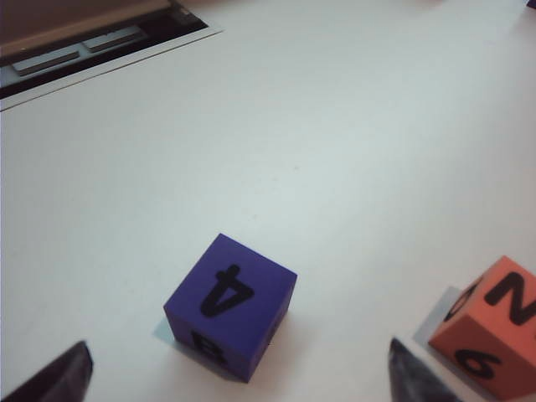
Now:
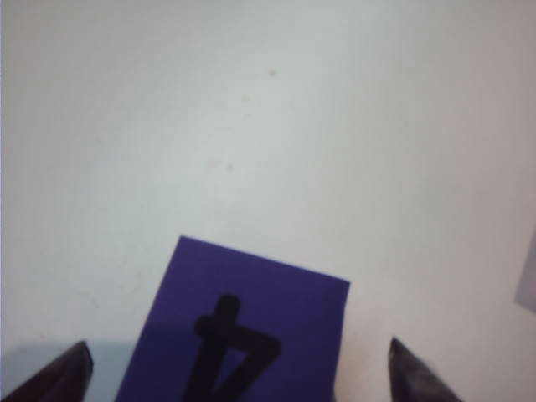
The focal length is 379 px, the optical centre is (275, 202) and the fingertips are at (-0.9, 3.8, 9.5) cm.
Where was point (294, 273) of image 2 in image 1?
[270, 263]
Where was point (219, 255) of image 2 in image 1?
[235, 246]
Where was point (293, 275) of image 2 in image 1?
[269, 264]
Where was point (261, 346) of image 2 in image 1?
[245, 291]
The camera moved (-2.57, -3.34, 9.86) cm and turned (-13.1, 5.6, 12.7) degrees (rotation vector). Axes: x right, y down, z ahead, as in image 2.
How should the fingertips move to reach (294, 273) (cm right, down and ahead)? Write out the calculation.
Same point in image 1: (270, 263)
Lens distortion: small
With the camera's turn undone = (270, 263) rotated by (13.1, -5.6, -12.7) degrees = (237, 180)
Disparity in y = 180 - 273 = -93 px
Pixels from centre = 180 - 202 = -22 px
Depth = (focal length * move down - pixels from centre * move ahead) / disparity = (379 * (-3.34) - (-22) * 9.86) / (-93) = (-1265.86 - (-216.92)) / (-93) = -1048.94 / (-93) = 11.3 cm
Right of the camera = (x - centre x) * depth / focal length = (294 - 275) * 11.3 / 379 = 0.6 cm
Down from the camera = (y - centre y) * depth / focal length = (273 - 202) * 11.3 / 379 = 2.1 cm
Offset = (right, down, depth) - fingertips = (0.6, 2.1, 11.3) - (-0.9, 3.8, 9.5) = (1.5, -1.7, 1.8) cm
Is that point where the fingertips would close? no
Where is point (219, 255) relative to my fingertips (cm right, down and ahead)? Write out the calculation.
Same point in image 1: (235, 246)
Lens distortion: small
With the camera's turn undone = (235, 246) rotated by (13.1, -5.6, -12.7) degrees = (199, 172)
Disparity in y = 172 - 255 = -83 px
Pixels from centre = 172 - 202 = -30 px
Depth = (focal length * move down - pixels from centre * move ahead) / disparity = (379 * (-3.34) - (-30) * 9.86) / (-83) = (-1265.86 - (-295.8)) / (-83) = -970.06 / (-83) = 11.7 cm
Right of the camera = (x - centre x) * depth / focal length = (219 - 275) * 11.7 / 379 = -1.7 cm
Down from the camera = (y - centre y) * depth / focal length = (255 - 202) * 11.7 / 379 = 1.6 cm
Offset = (right, down, depth) - fingertips = (-1.7, 1.6, 11.7) - (-0.9, 3.8, 9.5) = (-0.8, -2.2, 2.2) cm
Is that point where the fingertips would close? no
